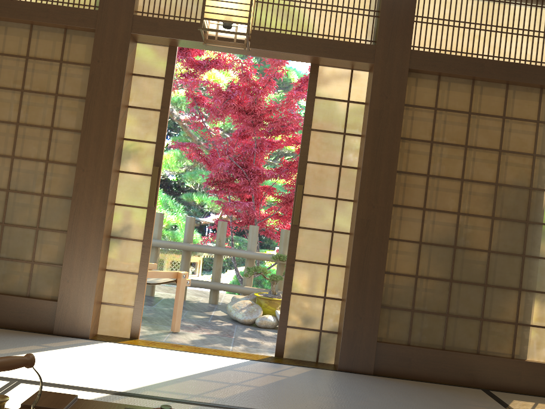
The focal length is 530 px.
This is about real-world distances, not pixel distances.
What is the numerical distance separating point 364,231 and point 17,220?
2.53m

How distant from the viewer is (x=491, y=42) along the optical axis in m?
3.98

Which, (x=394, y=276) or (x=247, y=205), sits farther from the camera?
(x=247, y=205)

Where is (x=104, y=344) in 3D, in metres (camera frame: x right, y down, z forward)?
(-1.16, 0.97, 3.65)

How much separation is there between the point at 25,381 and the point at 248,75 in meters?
4.21

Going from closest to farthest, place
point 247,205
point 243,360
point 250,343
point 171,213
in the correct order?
point 243,360 → point 250,343 → point 247,205 → point 171,213

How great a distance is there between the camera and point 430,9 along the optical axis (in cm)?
398

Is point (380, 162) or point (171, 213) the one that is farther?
point (171, 213)

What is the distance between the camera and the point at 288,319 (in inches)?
157

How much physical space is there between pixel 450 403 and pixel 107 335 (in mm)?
2440

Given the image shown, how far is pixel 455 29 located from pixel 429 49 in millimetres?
250

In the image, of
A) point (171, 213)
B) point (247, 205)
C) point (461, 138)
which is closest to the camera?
point (461, 138)

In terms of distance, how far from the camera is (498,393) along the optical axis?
3.73 meters

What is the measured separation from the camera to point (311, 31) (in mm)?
3954

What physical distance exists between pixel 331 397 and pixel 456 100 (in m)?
2.31

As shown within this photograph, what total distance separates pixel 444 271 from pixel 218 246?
327 cm

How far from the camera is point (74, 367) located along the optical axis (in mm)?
3082

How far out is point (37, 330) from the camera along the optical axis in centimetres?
380

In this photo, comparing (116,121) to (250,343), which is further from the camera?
(250,343)

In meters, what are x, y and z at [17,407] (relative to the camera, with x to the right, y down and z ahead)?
(-1.17, 0.93, 2.41)

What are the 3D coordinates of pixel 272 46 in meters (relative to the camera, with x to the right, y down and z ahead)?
(0.00, -1.15, 3.85)

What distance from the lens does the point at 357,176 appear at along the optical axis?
13.0 feet

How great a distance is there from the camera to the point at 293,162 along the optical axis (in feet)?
24.3
